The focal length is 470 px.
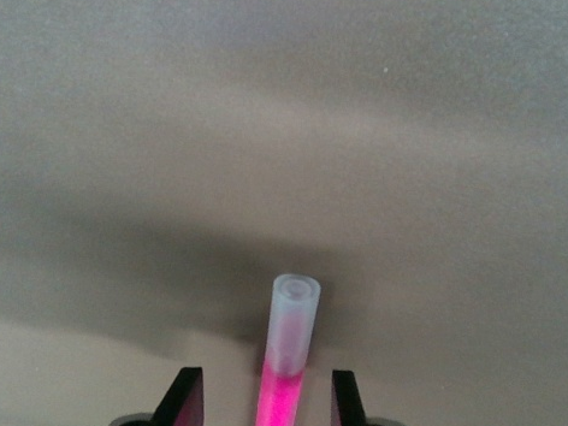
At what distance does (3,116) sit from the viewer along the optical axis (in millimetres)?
137

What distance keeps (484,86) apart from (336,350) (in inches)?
4.09

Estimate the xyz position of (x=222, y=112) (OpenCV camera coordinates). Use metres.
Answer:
(-0.017, -0.028, 0.131)

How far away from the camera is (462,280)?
0.151 m

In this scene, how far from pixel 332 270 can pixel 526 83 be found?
78 millimetres

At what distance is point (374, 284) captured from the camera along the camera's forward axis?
0.508ft

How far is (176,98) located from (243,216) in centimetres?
4.0

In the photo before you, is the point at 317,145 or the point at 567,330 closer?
the point at 317,145

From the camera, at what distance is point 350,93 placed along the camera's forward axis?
125 millimetres

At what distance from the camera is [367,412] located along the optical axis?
0.187 m

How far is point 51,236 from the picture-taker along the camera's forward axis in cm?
15.8

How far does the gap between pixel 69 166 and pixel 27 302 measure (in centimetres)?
6.4

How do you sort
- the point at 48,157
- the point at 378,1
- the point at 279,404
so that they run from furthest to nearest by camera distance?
1. the point at 279,404
2. the point at 48,157
3. the point at 378,1

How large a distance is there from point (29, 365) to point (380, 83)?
177 mm

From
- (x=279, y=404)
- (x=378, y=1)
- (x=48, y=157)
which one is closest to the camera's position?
(x=378, y=1)

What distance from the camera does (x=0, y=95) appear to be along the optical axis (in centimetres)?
13.4

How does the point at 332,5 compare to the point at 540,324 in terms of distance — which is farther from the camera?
the point at 540,324

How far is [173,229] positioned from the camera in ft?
0.497

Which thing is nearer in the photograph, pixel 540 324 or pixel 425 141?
pixel 425 141

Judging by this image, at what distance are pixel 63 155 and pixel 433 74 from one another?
109 mm

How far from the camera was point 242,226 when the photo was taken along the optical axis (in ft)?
0.487

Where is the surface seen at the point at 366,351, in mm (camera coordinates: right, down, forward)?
(31, 52, 170)

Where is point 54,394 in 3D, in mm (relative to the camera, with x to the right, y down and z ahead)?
(-99, 79, 199)
